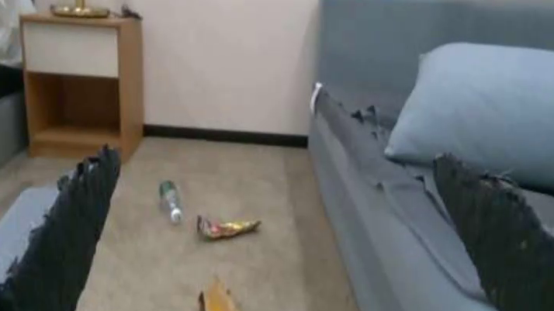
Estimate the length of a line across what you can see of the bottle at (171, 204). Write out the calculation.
Real span ≈ 14.1 cm
Edge pixels: (165, 180), (176, 223)
Span in the image = √((176 - 165)² + (223 - 180)²) = 44 px
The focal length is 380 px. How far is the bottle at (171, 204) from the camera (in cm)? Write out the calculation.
Depth = focal length × real span / span in the image = 380 × 14.1 / 44 = 121.8 cm
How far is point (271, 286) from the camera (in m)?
1.002
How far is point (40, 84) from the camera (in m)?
1.601
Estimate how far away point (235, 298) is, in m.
0.951
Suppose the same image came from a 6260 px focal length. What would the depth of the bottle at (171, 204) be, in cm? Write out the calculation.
Depth = focal length × real span / span in the image = 6260 × 14.1 / 44 = 2006.0 cm
